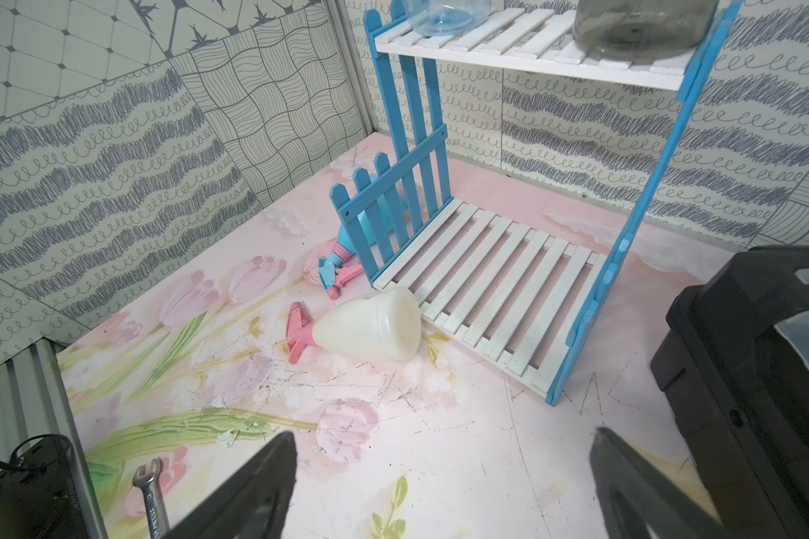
L/R of the shelf rack at (500, 288) w.r.t. gripper ... Right.
the big black toolbox at (778, 383) side-to-side offset ... 216 millimetres to the right.
claw tip to the wrench at (151, 500) distance ... 430 millimetres.
the white bottle at (370, 330) horizontal offset from tool tip ... 79 millimetres to the left.
